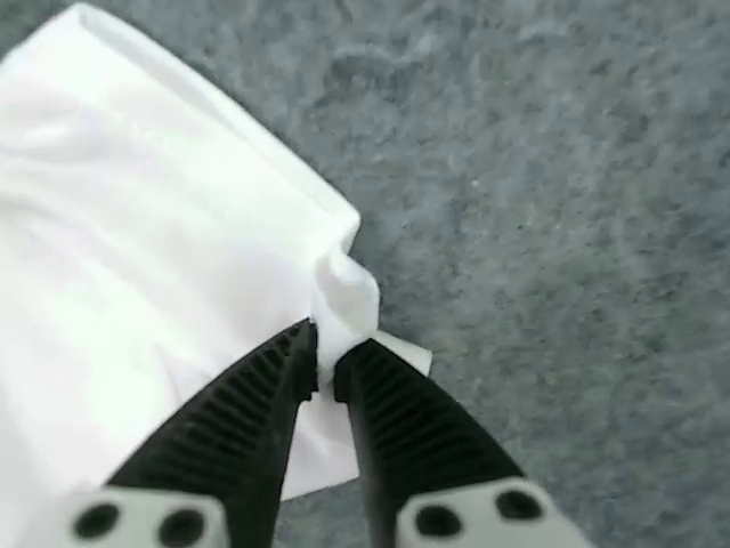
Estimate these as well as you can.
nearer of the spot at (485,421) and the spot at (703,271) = The spot at (703,271).
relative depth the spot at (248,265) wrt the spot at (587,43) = 2 cm.
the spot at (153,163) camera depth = 12 cm.
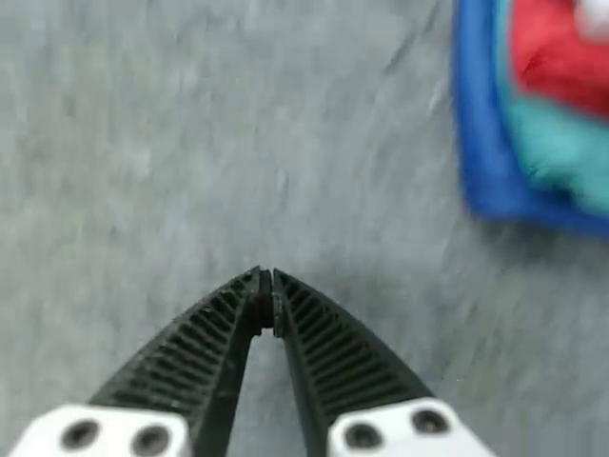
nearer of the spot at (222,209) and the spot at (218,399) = The spot at (218,399).
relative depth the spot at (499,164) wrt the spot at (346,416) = 7 cm.
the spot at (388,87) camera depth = 17 cm.
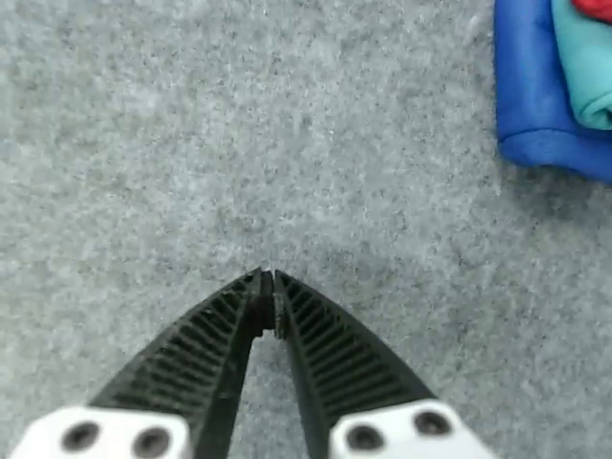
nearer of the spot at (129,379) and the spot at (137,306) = The spot at (129,379).
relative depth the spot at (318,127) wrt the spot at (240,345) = 4 cm.
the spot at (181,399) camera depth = 8 cm.
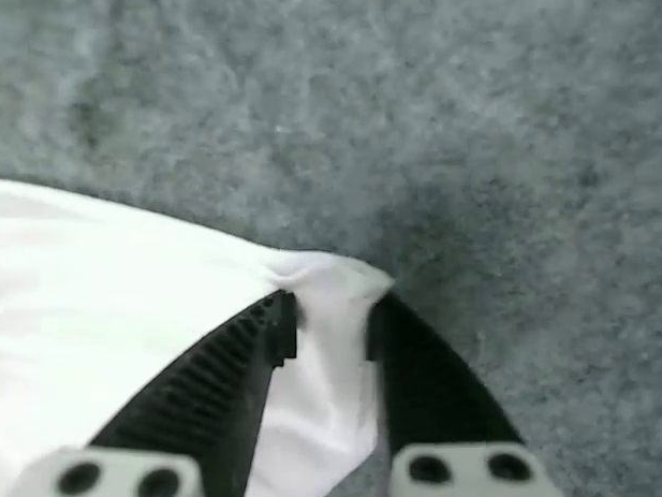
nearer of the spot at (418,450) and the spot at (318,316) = The spot at (418,450).
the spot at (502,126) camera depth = 10 cm.
